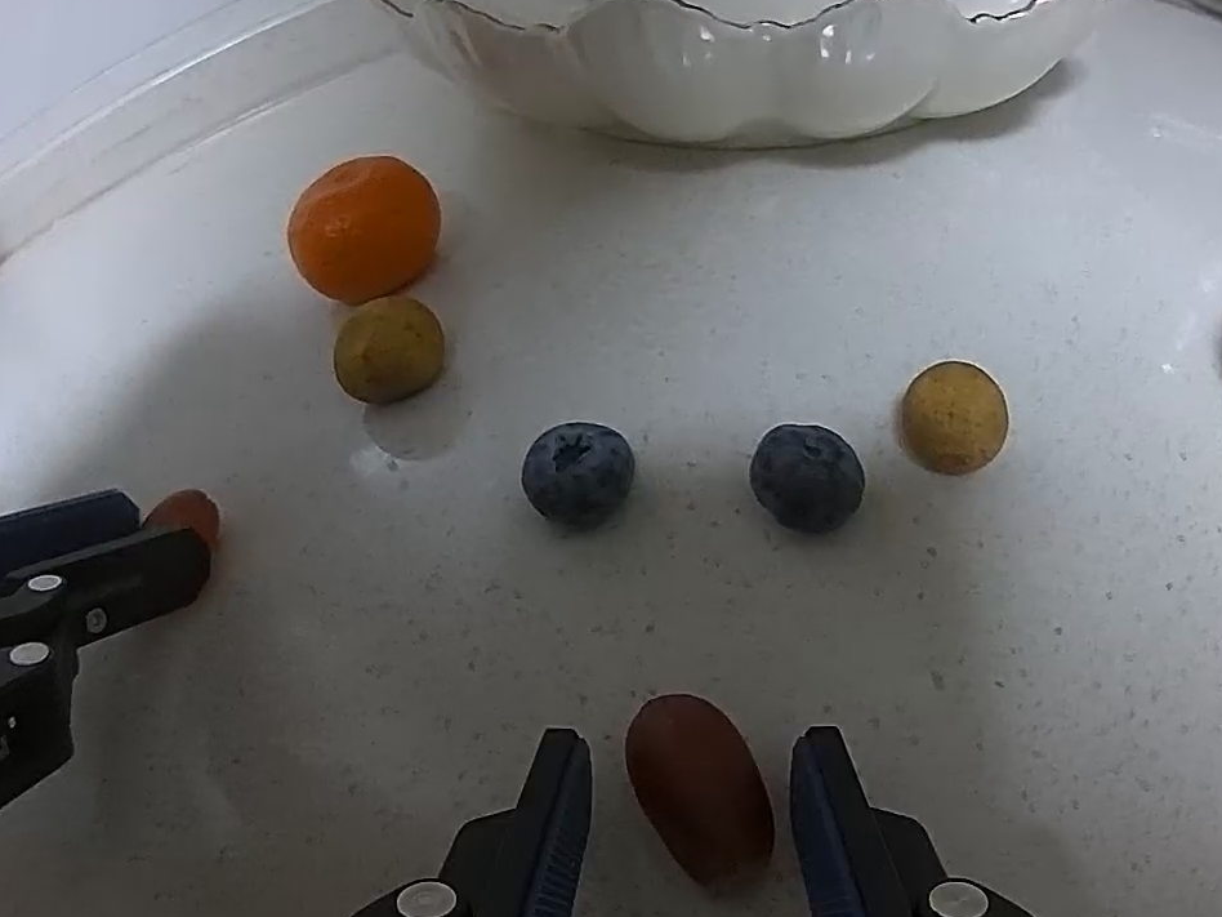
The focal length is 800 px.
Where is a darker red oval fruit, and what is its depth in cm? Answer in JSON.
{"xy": [696, 778], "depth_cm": 11.6}
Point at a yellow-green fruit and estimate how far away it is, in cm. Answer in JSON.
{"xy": [954, 412], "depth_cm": 14.8}
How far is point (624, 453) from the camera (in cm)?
15.7
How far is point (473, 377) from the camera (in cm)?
18.8
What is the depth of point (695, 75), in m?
0.18
